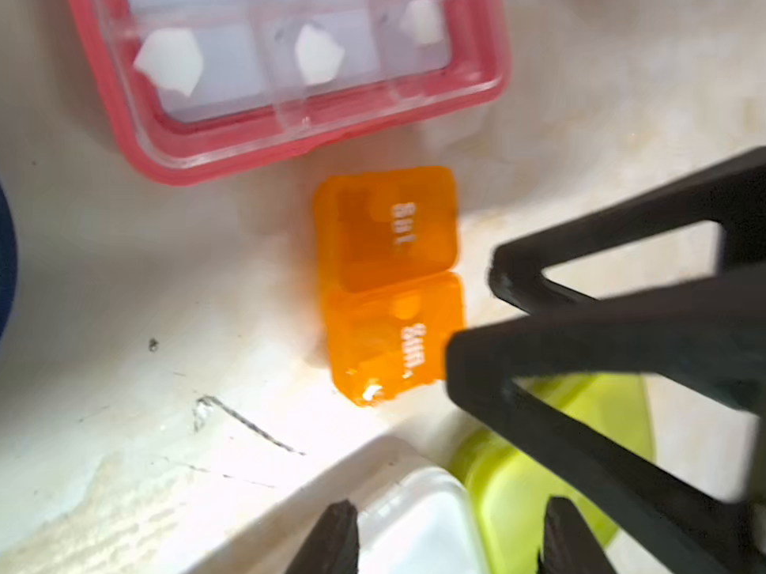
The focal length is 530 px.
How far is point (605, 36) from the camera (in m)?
0.230
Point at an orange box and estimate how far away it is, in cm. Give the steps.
Location: (388, 218)
Endpoints: (383, 172), (398, 394)
Span in the image = √((398 − 383)² + (394 − 172)²) = 223 px
True span ≈ 5.7 cm
Distance from the camera = focal length × true span / span in the image = 530 × 5.7 / 223 = 13.5 cm
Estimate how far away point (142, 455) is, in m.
0.128
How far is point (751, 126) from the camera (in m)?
0.323
